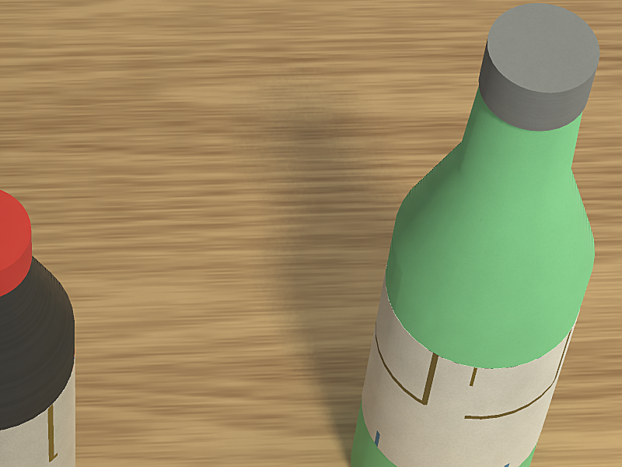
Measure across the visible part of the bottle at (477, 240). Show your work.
Physical span ≈ 5.9 cm
Edge pixels: (395, 224), (593, 263)
Span in the image = √((593 − 395)² + (263 − 224)²) = 202 px
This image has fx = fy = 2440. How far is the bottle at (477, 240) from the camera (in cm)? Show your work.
Depth = focal length × physical span ÷ span in the image = 2440 × 5.9 ÷ 202 = 71.3 cm
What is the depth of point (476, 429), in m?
0.755
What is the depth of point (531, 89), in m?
0.637
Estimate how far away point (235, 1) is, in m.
0.943
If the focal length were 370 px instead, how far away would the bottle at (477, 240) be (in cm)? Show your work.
Depth = focal length × physical span ÷ span in the image = 370 × 5.9 ÷ 202 = 10.8 cm
